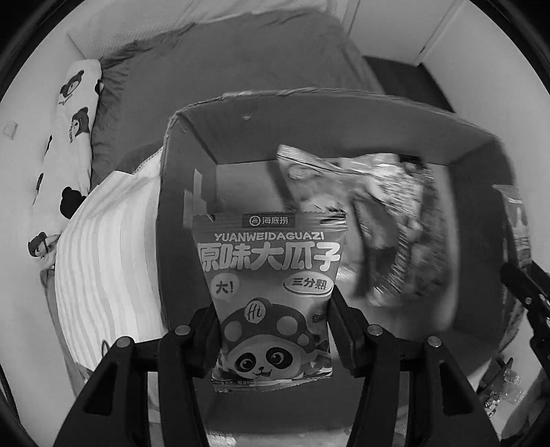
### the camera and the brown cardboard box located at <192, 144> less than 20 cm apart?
yes

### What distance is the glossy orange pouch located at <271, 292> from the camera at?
Looks like 9.4 cm.

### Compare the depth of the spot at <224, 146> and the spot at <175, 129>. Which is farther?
The spot at <224, 146> lies farther out.

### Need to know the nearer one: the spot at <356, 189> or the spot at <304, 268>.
The spot at <304, 268> is closer.

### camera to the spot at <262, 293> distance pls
9.4 cm.

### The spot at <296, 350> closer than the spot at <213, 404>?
yes

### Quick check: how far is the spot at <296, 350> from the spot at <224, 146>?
About 18.4 cm, straight-line.

